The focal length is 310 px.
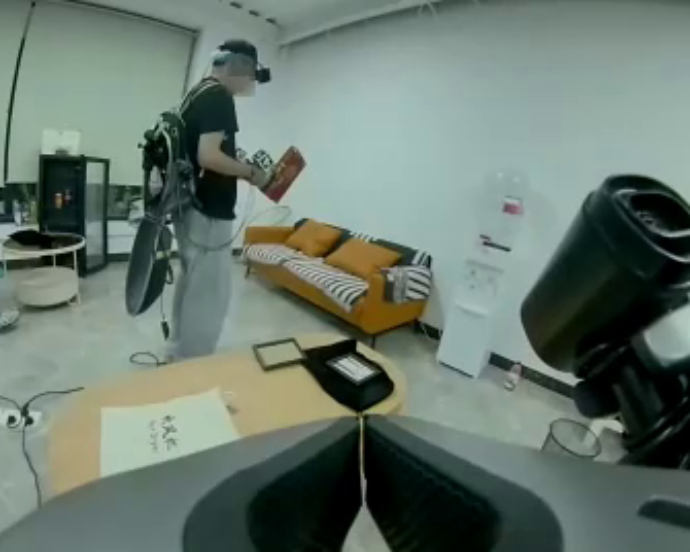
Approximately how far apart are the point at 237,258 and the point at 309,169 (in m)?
1.385

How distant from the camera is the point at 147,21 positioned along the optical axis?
2382 mm

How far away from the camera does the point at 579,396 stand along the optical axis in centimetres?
15.8

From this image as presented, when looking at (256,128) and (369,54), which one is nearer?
(369,54)

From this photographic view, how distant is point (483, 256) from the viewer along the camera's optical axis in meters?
1.742

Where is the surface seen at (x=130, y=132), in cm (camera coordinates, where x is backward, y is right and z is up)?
(-268.9, -221.5, 145.3)

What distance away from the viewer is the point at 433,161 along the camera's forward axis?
2.215 metres

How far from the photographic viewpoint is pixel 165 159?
1123 mm

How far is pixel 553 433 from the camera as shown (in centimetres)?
104.9

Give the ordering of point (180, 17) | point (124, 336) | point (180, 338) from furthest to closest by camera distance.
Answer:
point (180, 17) > point (124, 336) > point (180, 338)

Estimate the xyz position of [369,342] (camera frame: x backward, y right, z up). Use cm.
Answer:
(-212.1, 16.9, -46.6)

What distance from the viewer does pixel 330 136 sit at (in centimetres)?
289.1

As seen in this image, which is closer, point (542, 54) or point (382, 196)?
point (542, 54)

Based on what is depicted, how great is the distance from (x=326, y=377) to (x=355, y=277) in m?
1.453

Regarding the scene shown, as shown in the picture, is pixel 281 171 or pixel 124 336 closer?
pixel 281 171

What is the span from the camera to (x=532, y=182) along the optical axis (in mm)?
1762

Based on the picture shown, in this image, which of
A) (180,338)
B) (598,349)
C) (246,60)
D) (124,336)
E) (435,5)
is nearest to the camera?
(598,349)

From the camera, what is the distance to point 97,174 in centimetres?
238.8

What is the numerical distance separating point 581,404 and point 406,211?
2367 mm

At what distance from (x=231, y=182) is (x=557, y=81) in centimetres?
206.9

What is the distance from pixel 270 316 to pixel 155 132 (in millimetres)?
1529

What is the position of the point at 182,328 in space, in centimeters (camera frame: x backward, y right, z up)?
(-141.8, -79.1, -25.7)

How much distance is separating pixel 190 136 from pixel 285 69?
2854 mm
